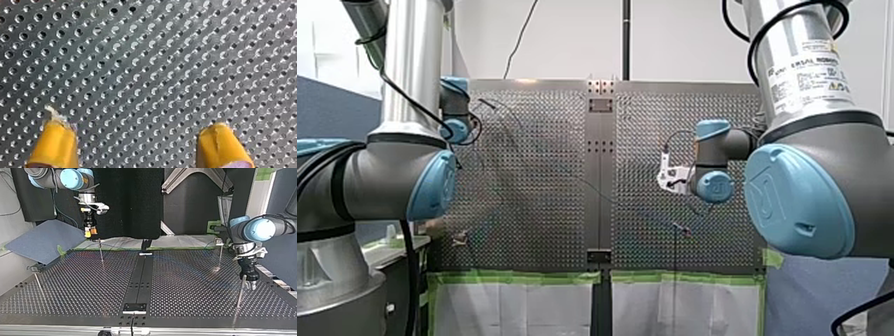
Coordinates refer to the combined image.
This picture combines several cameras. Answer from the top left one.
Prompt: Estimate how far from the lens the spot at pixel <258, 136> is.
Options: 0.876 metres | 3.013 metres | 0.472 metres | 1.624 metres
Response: 0.472 metres

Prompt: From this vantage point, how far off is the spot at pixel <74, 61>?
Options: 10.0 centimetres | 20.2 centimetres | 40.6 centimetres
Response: 40.6 centimetres

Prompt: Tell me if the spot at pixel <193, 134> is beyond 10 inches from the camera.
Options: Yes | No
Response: Yes

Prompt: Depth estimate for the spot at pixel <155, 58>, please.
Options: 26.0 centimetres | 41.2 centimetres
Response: 41.2 centimetres

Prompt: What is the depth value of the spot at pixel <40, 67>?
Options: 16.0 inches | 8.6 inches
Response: 16.0 inches

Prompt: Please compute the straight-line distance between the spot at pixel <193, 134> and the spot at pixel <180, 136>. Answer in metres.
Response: 0.015 metres.

